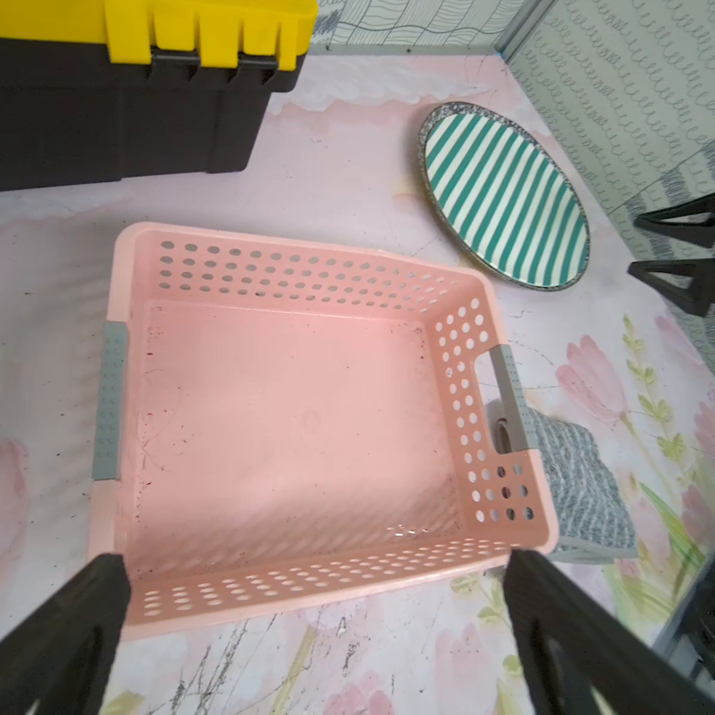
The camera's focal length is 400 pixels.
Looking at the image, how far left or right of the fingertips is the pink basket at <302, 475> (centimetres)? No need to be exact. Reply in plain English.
The TCP must translate sideways to align with the pink basket at <302, 475>, by 1 centimetre to the left.
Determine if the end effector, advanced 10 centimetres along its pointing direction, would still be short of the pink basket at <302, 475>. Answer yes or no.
Yes
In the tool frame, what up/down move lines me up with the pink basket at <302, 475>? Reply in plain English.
The TCP, moving up or down in the gripper's own frame to center on the pink basket at <302, 475>, needs to go 13.6 centimetres down.
